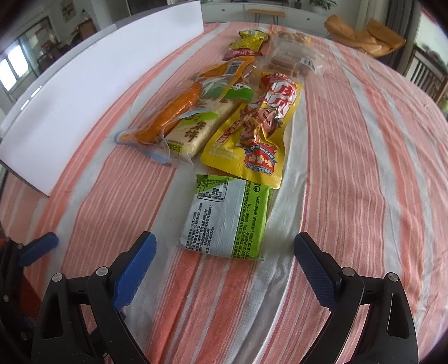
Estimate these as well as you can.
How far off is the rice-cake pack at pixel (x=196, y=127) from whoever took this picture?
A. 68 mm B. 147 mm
B

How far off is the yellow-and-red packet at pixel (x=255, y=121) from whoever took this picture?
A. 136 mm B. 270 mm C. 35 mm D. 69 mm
A

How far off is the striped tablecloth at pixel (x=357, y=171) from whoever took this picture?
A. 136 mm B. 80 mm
A

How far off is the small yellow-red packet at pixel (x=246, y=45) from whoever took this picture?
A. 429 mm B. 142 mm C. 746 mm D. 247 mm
D

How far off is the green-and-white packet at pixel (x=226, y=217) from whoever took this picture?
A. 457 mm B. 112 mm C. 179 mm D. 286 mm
B

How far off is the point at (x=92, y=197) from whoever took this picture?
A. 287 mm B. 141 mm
B

